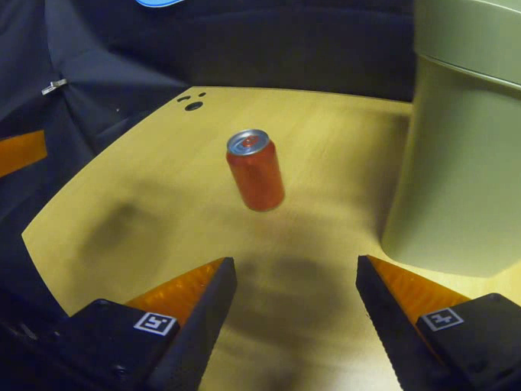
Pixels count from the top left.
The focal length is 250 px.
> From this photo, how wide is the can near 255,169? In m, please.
0.058
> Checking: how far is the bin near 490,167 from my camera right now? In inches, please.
4.6
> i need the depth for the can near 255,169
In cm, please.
28.6
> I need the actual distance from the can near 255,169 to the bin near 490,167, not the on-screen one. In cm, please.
23.7
